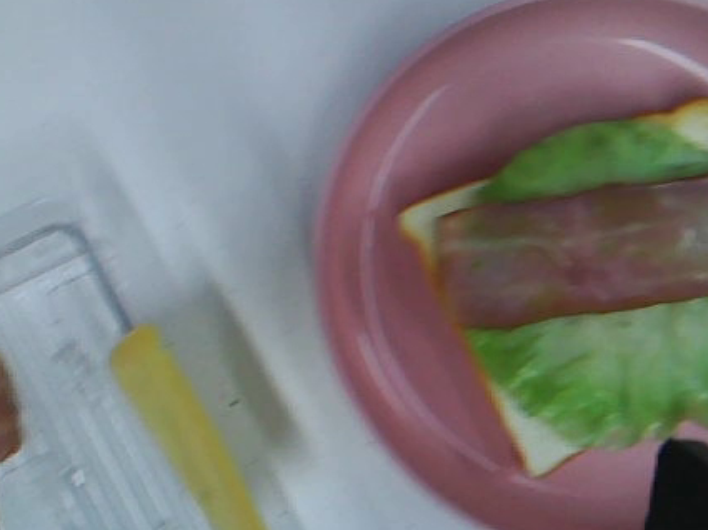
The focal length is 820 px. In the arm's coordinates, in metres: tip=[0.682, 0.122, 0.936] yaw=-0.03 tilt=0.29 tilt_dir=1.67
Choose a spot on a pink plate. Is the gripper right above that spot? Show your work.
Pink plate: pixel (542, 64)
Going straight down, the gripper lands at: (331, 336)
Offset right in the picture ≈ 0.078 m
Offset up in the picture ≈ 0.102 m
Picture right, in the arm's axes = (cos(yaw), sin(yaw)) = (cos(-0.03), sin(-0.03)) = (1.000, -0.030)
Picture up, in the arm's axes = (-sin(yaw), cos(yaw)) = (0.030, 1.000)
Move = offset right × picture right + offset up × picture up = 0.078 × (1.000, -0.030) + 0.102 × (0.030, 1.000) = (0.081, 0.100) m
Goal = tip + move = (0.682, 0.122) + (0.081, 0.100) = (0.763, 0.222) m
Distance to move = √(0.081² + 0.100²) = 0.129 m
Lined up (within 0.02 m)? 0.129 ≥ 0.02, so no
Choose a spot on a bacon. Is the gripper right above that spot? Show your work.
Bacon: pixel (618, 247)
Going straight down, the gripper lands at: (331, 336)
Offset right in the picture ≈ 0.099 m
Offset up in the picture ≈ 0.035 m
Picture right, in the arm's axes = (cos(yaw), sin(yaw)) = (cos(-0.03), sin(-0.03)) = (1.000, -0.030)
Picture up, in the arm's axes = (-sin(yaw), cos(yaw)) = (0.030, 1.000)
Move = offset right × picture right + offset up × picture up = 0.099 × (1.000, -0.030) + 0.035 × (0.030, 1.000) = (0.100, 0.032) m
Goal = tip + move = (0.682, 0.122) + (0.100, 0.032) = (0.782, 0.154) m
Distance to move = √(0.100² + 0.032²) = 0.105 m
Lined up (within 0.02 m)? 0.105 ≥ 0.02, so no
